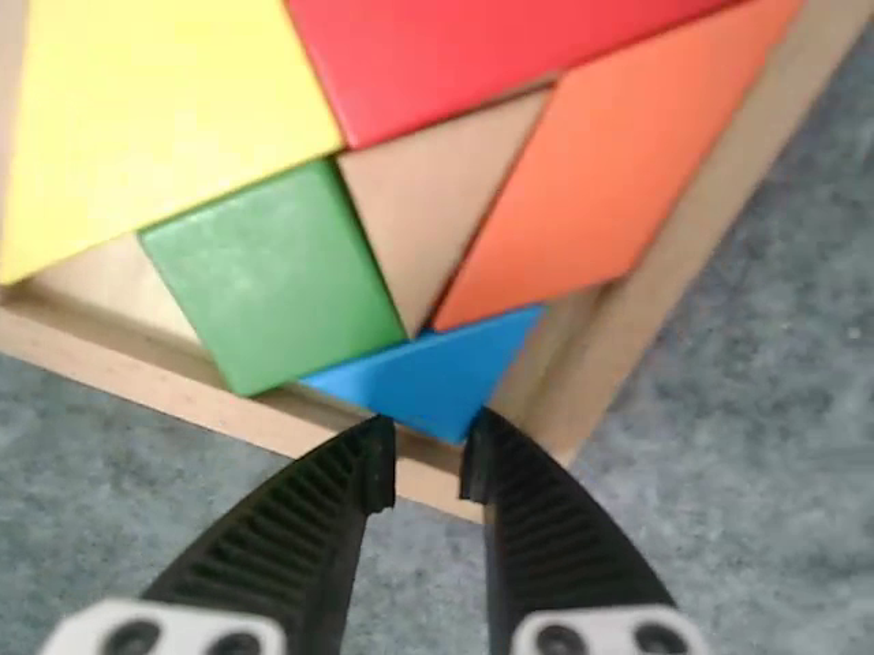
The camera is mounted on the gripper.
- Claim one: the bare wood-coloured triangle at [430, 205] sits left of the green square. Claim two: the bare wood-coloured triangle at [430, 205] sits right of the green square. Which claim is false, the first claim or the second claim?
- The first claim.
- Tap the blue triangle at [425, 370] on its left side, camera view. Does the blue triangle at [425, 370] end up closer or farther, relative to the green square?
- Farther.
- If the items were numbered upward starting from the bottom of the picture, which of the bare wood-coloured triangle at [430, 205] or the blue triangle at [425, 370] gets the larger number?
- The bare wood-coloured triangle.
